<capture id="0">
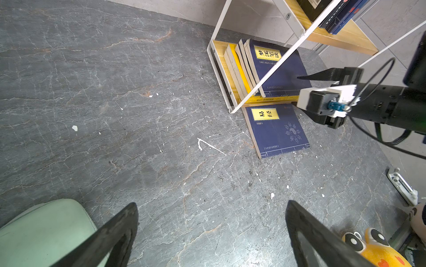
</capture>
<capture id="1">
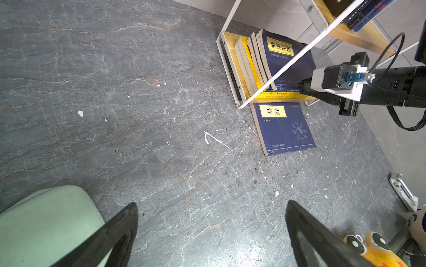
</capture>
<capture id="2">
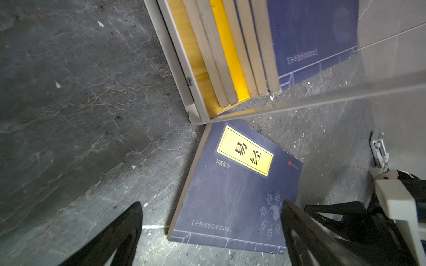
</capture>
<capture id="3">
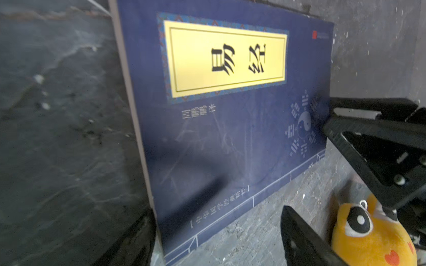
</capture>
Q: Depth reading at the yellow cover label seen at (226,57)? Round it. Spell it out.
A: Nine centimetres
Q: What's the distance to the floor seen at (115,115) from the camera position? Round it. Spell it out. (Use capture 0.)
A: Twenty-seven centimetres
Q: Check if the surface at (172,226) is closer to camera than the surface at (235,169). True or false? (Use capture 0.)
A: True
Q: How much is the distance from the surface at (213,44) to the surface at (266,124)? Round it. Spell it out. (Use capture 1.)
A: Twenty-five centimetres
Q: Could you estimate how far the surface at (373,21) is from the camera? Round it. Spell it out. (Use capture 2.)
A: Forty-nine centimetres
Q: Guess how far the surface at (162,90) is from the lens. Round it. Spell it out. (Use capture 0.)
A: Thirty-two centimetres
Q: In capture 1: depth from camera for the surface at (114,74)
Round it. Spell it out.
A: Twenty-seven centimetres
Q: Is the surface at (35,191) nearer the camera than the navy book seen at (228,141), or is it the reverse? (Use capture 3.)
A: The surface at (35,191)
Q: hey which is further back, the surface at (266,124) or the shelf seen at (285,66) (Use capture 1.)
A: The surface at (266,124)
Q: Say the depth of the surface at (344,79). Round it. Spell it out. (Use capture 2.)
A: Forty-one centimetres
